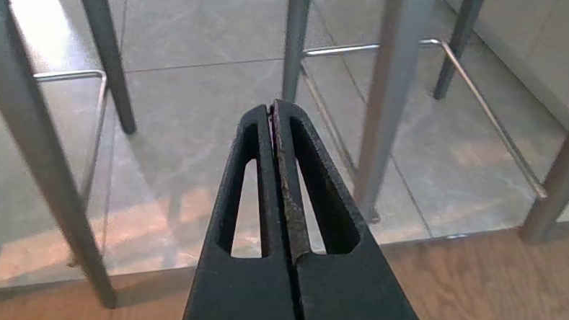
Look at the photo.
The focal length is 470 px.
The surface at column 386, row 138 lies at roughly 61.9 centimeters from the camera.
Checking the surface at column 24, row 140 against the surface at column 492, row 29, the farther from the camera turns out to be the surface at column 492, row 29.
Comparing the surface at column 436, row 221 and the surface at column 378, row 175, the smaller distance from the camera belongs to the surface at column 378, row 175.
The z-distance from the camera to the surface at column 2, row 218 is 84.2 centimeters.
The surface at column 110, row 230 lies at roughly 84.6 centimeters from the camera.
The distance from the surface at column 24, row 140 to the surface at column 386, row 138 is 43.5 centimeters.
